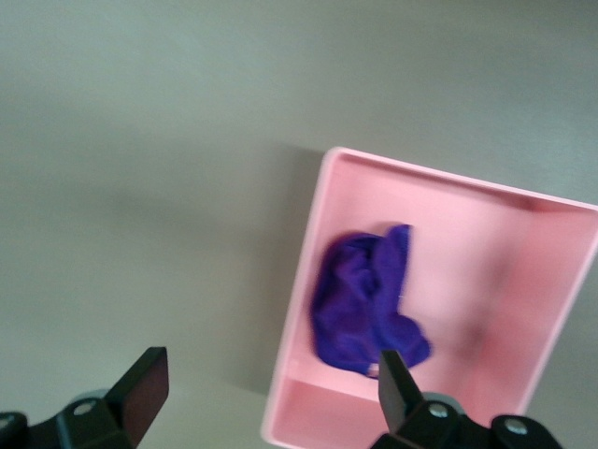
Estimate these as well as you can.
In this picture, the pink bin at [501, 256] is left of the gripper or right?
Right.

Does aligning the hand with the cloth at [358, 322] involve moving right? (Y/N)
Y.

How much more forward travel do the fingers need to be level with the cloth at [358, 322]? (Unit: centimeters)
22 centimeters.

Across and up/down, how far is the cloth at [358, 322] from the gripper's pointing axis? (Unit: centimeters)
7 centimeters to the right; 7 centimeters down.

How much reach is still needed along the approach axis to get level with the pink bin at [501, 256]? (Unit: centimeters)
25 centimeters.

